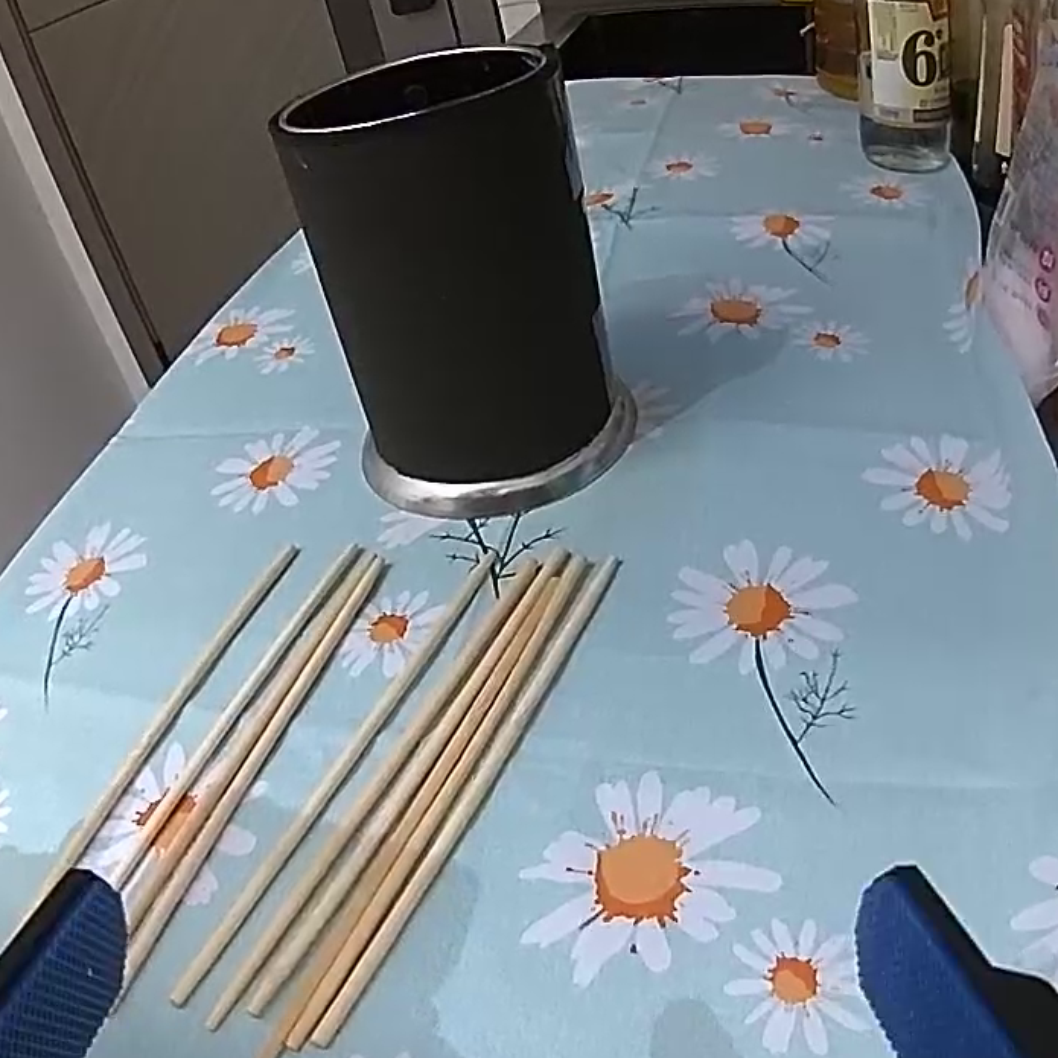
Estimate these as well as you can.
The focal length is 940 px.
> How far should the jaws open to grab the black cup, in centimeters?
9.9cm.
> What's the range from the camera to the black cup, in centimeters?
27.6cm.
